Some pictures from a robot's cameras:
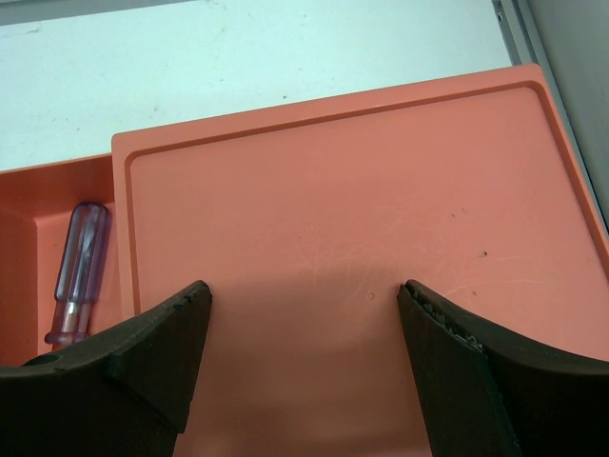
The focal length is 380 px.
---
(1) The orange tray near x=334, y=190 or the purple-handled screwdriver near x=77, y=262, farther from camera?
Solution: purple-handled screwdriver
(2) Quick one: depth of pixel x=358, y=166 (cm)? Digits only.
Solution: 16.1
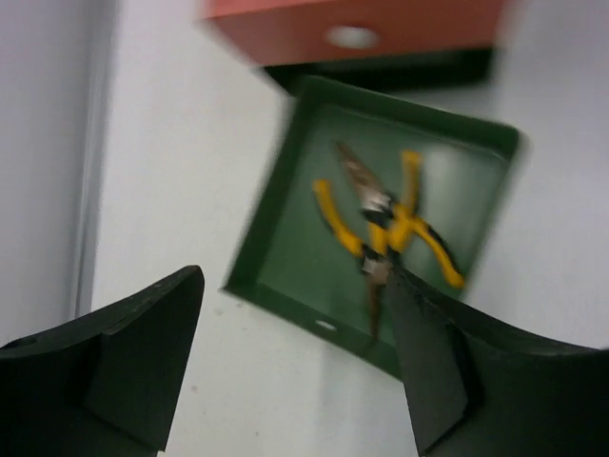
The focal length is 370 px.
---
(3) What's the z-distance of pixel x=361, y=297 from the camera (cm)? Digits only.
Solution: 33.9
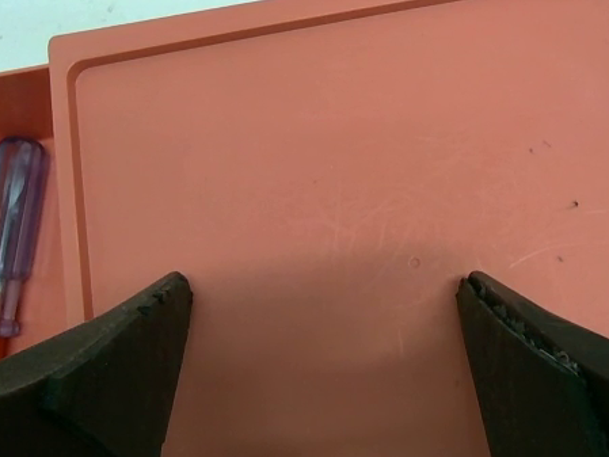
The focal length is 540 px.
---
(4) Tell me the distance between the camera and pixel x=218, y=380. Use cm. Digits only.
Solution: 14.8
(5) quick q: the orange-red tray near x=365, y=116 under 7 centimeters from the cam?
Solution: no
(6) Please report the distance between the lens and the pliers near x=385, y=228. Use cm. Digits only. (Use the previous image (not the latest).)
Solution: 32.7
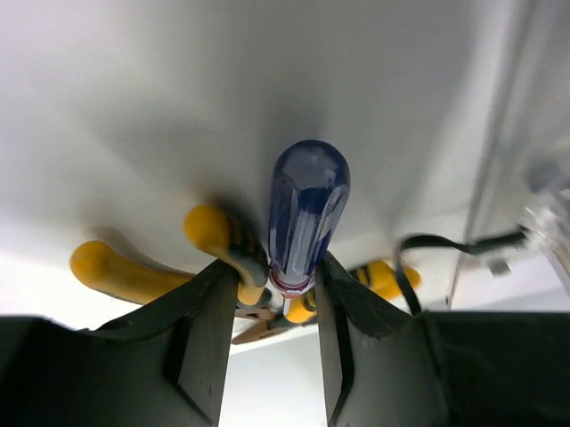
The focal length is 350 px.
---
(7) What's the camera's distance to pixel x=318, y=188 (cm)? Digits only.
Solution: 9.3
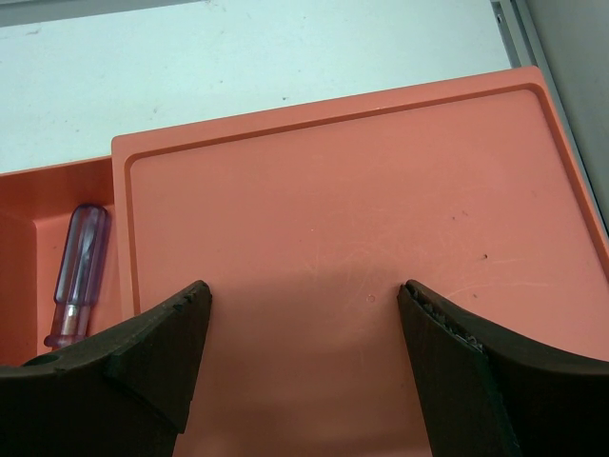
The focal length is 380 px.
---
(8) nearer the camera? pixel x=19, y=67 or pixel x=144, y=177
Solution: pixel x=144, y=177
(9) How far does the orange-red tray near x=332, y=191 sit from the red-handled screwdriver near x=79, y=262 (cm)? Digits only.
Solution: 14.8
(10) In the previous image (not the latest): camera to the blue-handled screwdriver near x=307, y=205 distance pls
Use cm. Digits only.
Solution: 9.6
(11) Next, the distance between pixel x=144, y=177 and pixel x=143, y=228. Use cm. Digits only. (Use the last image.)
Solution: 2.3
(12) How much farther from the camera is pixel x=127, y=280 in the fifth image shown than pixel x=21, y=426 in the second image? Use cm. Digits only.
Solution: 9.0
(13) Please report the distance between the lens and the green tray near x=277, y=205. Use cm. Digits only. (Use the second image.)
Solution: 36.1
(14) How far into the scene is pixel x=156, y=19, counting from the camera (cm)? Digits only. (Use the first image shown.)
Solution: 35.6
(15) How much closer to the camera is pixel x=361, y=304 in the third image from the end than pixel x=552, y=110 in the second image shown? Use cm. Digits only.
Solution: 14.9
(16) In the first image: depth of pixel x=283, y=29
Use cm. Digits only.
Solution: 35.1
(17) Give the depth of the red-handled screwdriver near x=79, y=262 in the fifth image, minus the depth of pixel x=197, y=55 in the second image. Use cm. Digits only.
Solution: -20.9
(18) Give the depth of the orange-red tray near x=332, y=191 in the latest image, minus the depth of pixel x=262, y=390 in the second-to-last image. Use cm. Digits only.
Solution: -32.8
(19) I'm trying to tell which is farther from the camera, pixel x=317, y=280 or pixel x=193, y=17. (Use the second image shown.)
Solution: pixel x=193, y=17
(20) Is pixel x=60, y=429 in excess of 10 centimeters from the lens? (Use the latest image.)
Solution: no
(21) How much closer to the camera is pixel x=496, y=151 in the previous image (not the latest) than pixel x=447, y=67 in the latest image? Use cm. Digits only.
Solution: 22.5
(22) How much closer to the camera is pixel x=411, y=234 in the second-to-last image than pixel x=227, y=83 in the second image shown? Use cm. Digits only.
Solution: 23.2
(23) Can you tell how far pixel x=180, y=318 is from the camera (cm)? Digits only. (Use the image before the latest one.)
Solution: 7.6
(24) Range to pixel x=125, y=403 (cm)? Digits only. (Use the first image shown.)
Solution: 7.7
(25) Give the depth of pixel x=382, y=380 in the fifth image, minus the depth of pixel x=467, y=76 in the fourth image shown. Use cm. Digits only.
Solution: 6.0
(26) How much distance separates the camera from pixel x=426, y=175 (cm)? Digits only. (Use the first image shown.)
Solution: 15.9
